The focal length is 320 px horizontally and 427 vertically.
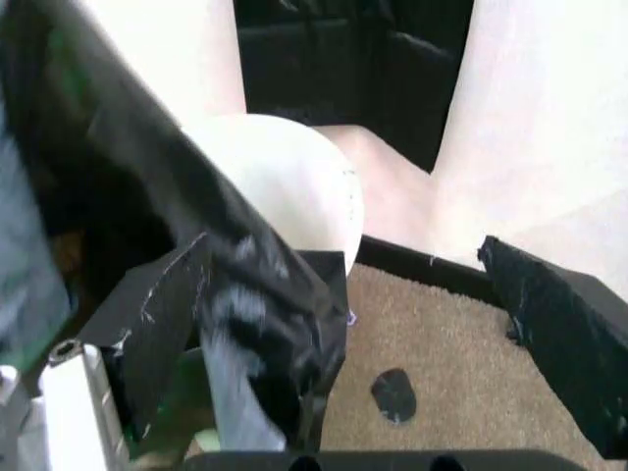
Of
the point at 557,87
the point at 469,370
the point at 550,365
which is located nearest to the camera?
the point at 550,365

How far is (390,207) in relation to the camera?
1.826ft

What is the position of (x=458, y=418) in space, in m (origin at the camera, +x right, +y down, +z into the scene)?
(0.220, 0.201, 0.468)

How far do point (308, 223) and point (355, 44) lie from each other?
0.192 metres

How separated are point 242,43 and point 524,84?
1.202 feet

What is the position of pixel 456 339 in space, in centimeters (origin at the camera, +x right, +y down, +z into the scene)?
(25.0, 12.9, 54.1)

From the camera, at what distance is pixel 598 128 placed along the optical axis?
391mm

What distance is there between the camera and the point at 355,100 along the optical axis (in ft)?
1.538

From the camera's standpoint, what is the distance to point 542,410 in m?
0.473

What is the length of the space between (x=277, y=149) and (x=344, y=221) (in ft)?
0.456

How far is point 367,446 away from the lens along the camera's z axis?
445mm

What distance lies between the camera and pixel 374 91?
445 millimetres

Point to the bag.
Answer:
(245, 286)

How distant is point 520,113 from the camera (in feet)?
1.351

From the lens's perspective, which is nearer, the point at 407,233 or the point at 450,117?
the point at 450,117

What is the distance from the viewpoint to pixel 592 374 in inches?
2.97

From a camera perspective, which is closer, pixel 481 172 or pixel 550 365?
pixel 550 365

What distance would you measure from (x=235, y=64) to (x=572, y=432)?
661mm

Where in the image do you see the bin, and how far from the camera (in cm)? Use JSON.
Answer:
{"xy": [285, 177], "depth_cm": 41.6}
